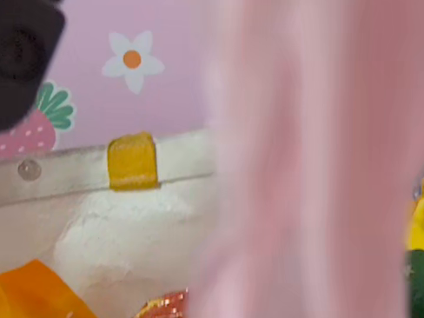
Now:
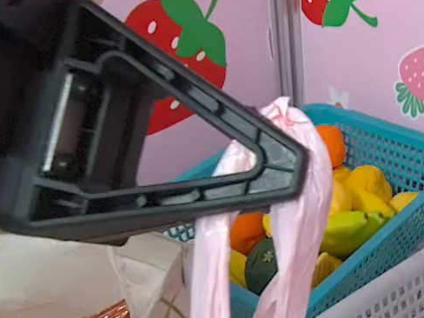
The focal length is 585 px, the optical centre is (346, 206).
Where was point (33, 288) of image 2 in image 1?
[140, 259]
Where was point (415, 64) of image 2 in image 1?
out of view
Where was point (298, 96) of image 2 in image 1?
out of view
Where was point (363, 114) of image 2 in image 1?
out of view
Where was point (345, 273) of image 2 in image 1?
out of view
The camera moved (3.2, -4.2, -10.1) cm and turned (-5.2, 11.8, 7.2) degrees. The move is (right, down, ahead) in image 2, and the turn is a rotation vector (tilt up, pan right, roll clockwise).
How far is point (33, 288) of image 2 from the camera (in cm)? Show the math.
Same point in image 1: (140, 259)
Lens distortion: small, but non-square pixels can throw off triangulation
Depth ≈ 47.7 cm
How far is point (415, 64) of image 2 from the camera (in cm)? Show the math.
Same point in image 1: out of view, so can't triangulate
Depth ≈ 74.3 cm
